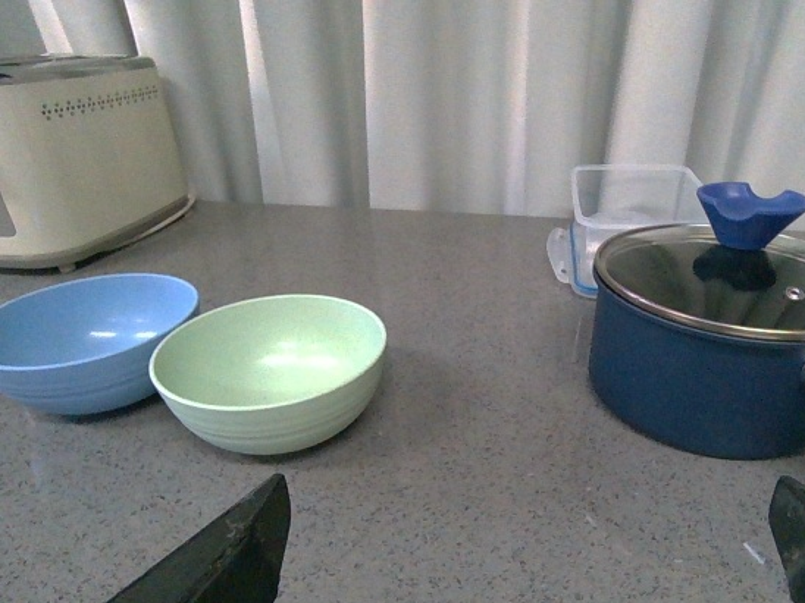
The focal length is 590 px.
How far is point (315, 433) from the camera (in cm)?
33.0
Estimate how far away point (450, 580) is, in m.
0.274
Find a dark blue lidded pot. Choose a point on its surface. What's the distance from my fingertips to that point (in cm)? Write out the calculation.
Where the fingertips would meet: pixel (516, 490), depth ≈ 10.0 cm
Dark blue lidded pot: pixel (733, 344), depth ≈ 30.5 cm
Ahead = object depth - fingertip depth = 30.5 - 10.0 = 20.5 cm
Right of the fingertips ≈ 13.0 cm
Down from the fingertips ≈ -3.1 cm
Total distance = √(ahead² + right² + down²) = √(20.5² + 13.0² + (-3.1)²) = 24.5 cm
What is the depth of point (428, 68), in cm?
69.0
